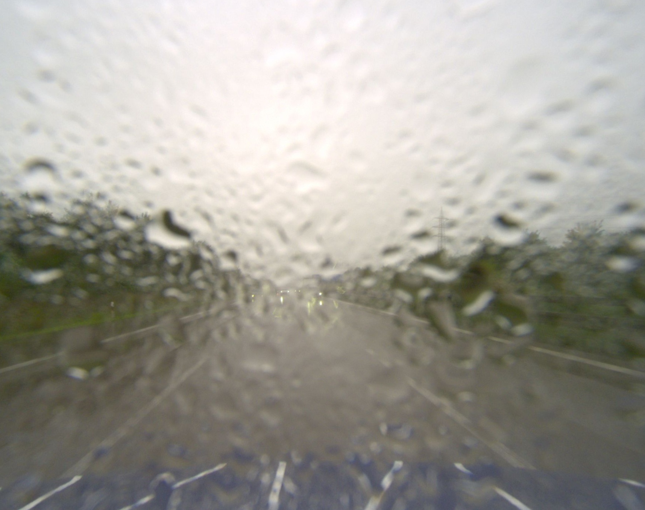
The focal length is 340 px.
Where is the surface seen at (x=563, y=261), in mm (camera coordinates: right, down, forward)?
(26937, 1056, 42642)

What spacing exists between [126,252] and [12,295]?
77.3 ft

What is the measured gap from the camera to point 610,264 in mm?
38082

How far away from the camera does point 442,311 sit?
1502 cm

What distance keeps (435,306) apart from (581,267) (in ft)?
105

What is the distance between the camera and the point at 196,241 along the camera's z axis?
70.4 meters

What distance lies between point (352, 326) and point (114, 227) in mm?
29322

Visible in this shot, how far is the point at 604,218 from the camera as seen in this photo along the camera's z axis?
137 feet

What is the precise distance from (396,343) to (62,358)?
8840 mm

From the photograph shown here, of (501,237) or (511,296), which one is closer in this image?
(511,296)

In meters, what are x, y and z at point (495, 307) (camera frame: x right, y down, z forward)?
(6.02, 1.93, 12.82)

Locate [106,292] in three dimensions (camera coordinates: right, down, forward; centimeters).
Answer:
(-1675, 288, 2440)

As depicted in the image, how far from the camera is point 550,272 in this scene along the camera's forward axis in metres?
45.8

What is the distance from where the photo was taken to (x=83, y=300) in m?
21.1

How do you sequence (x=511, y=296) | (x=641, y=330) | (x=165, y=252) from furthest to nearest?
(x=165, y=252) → (x=511, y=296) → (x=641, y=330)

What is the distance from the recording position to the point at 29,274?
1805cm

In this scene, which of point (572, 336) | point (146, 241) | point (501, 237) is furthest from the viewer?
point (501, 237)

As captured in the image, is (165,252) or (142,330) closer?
(142,330)

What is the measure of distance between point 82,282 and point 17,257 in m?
4.07

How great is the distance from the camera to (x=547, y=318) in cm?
964

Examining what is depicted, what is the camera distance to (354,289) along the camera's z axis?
1479 inches

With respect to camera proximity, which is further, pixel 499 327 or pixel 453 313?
pixel 453 313

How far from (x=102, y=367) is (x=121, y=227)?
3229 cm
